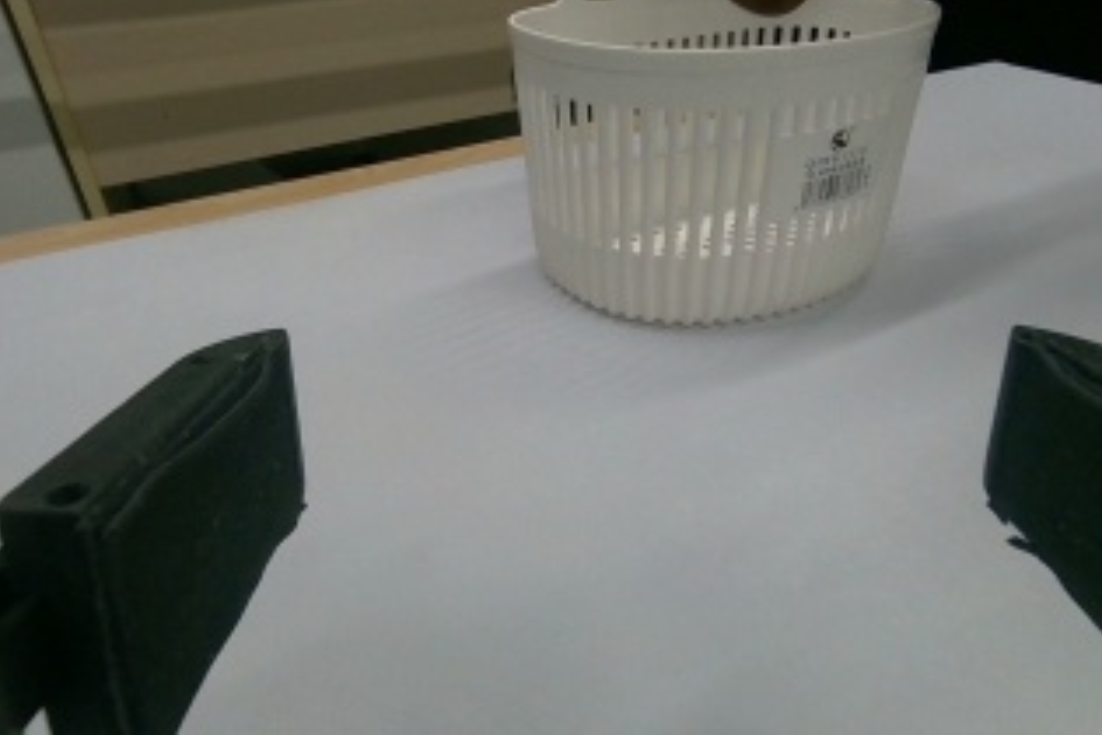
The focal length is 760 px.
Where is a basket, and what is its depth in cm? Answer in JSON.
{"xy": [715, 117], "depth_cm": 23.6}
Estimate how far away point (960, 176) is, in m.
0.40
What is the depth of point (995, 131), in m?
0.46
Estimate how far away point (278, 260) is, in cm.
34.5
